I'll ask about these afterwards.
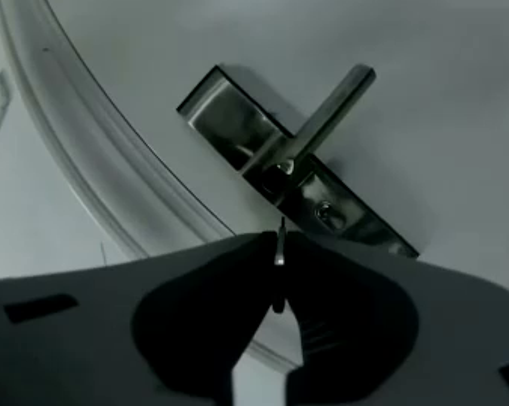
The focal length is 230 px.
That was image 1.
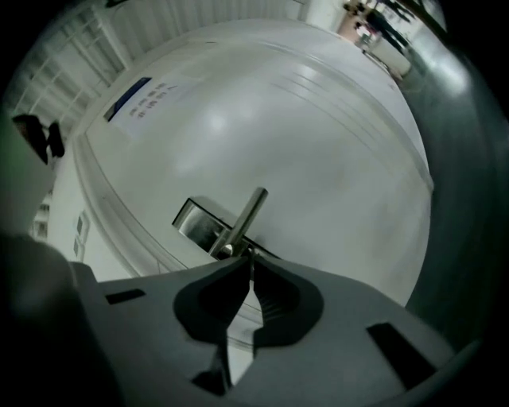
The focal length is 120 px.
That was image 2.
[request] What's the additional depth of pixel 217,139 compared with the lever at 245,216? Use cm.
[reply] roughly 8.9cm
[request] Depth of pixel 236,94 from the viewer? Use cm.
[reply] roughly 29.1cm
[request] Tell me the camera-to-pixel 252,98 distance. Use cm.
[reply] roughly 29.1cm
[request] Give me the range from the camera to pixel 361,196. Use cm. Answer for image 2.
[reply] roughly 26.8cm
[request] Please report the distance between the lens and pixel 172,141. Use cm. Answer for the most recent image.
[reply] roughly 25.8cm
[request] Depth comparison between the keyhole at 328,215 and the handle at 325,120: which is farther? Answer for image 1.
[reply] the keyhole
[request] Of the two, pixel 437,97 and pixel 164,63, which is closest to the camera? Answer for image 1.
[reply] pixel 437,97
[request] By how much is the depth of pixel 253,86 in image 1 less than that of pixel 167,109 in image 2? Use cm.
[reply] 4.9cm
